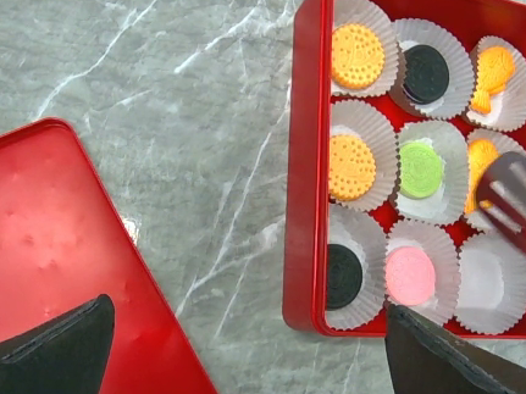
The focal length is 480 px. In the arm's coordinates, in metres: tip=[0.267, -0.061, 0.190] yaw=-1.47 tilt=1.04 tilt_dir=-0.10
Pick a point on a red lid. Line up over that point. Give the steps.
Red lid: at (1, 234)
Spot straight below the gripper: (172, 314)
Offset right in the picture ~ -0.106 m
Offset up in the picture ~ 0.046 m
Picture right, in the arm's axes = (cos(yaw), sin(yaw)) = (cos(-1.47), sin(-1.47)) = (0.101, -0.995)
Picture up, in the arm's axes = (-sin(yaw), cos(yaw)) = (0.995, 0.101)
Move = offset right * picture right + offset up * picture up = -0.106 * (0.101, -0.995) + 0.046 * (0.995, 0.101) = (0.035, 0.110) m
Target = tip + move = (0.267, -0.061) + (0.035, 0.110) = (0.302, 0.049) m
Distance to move = sqrt(0.035**2 + 0.110**2) = 0.115 m
Lined up before moving (within 0.02 m)? 0.115 >= 0.02, so no
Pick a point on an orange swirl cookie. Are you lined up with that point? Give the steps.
Orange swirl cookie: at (356, 48)
Spot straight below the gripper: (172, 314)
Offset right in the picture ~ 0.125 m
Offset up in the picture ~ 0.200 m
Picture right, in the arm's axes = (cos(yaw), sin(yaw)) = (cos(-1.47), sin(-1.47)) = (0.101, -0.995)
Picture up, in the arm's axes = (-sin(yaw), cos(yaw)) = (0.995, 0.101)
Move = offset right * picture right + offset up * picture up = 0.125 * (0.101, -0.995) + 0.200 * (0.995, 0.101) = (0.212, -0.104) m
Target = tip + move = (0.267, -0.061) + (0.212, -0.104) = (0.479, -0.165) m
Distance to move = sqrt(0.212**2 + (-0.104)**2) = 0.236 m
Lined up (within 0.02 m)? 0.236 >= 0.02, so no
